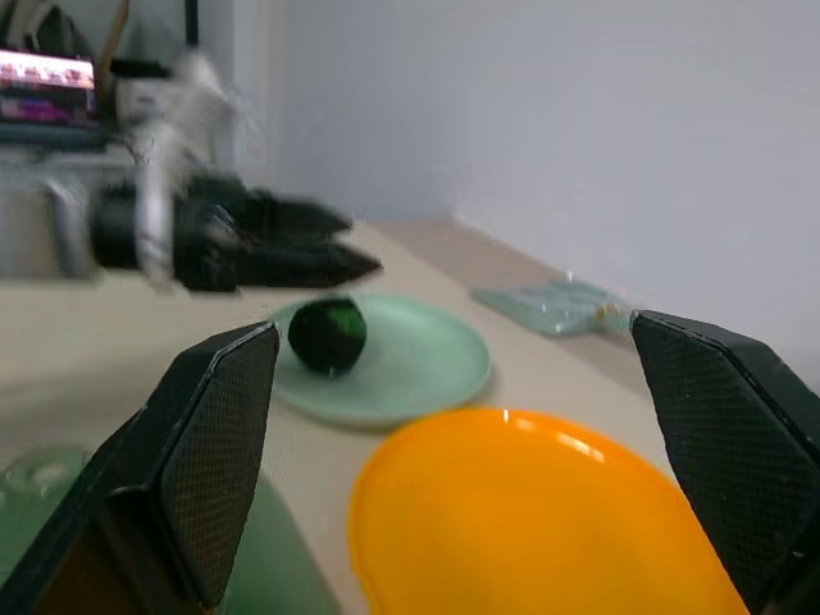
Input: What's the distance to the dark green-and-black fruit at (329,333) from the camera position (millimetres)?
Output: About 381 millimetres
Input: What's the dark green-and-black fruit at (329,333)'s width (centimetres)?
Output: About 5.8 centimetres
